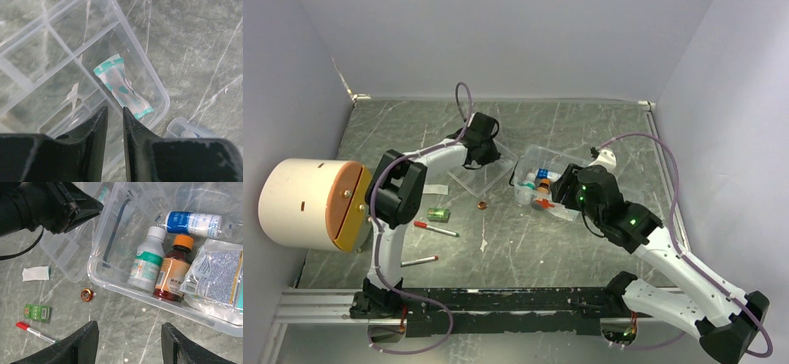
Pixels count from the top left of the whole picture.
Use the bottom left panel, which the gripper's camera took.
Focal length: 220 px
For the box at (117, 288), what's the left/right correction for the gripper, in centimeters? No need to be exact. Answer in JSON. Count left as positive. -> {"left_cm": 2}
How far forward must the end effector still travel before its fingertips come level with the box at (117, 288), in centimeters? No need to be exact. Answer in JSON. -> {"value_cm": 9}
